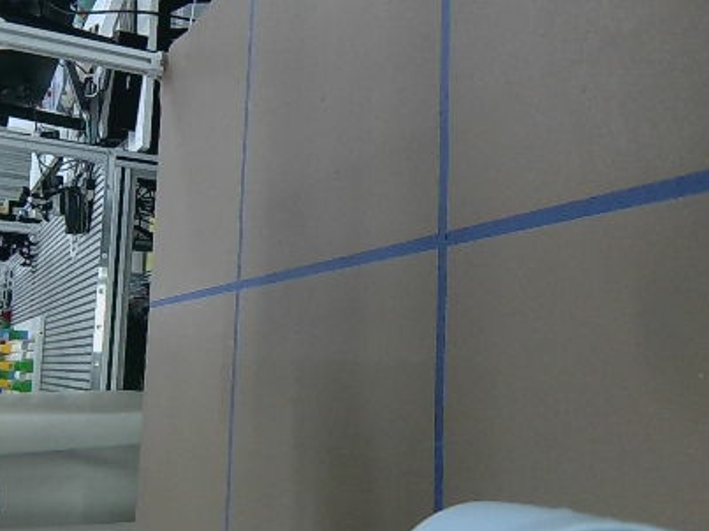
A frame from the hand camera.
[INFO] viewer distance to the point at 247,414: 33.7 inches
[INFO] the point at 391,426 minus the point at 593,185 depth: 6.3 inches
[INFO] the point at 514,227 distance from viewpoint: 19.4 inches
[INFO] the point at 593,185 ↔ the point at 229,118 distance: 25.2 inches
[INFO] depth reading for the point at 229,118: 39.2 inches
